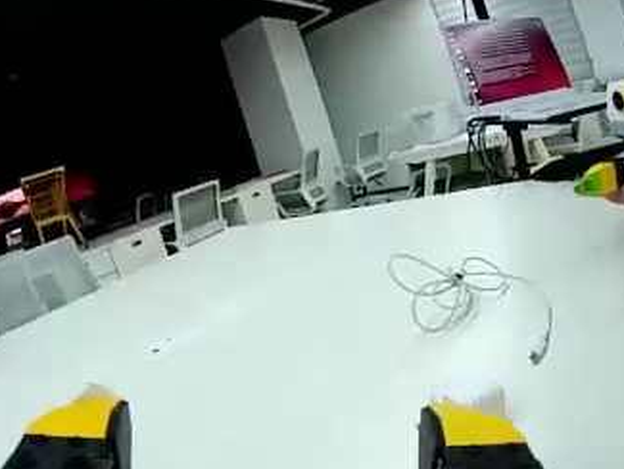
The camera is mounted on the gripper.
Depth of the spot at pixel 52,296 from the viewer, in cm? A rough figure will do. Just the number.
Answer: 132
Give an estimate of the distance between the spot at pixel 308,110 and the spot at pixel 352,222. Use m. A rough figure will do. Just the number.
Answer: 3.82
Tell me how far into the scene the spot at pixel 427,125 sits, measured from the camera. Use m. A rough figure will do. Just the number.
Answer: 2.46
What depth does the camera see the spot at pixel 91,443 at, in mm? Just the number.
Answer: 76
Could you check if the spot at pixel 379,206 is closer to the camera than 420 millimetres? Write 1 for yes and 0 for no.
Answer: 0
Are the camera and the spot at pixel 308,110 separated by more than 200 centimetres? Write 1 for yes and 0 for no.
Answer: 1
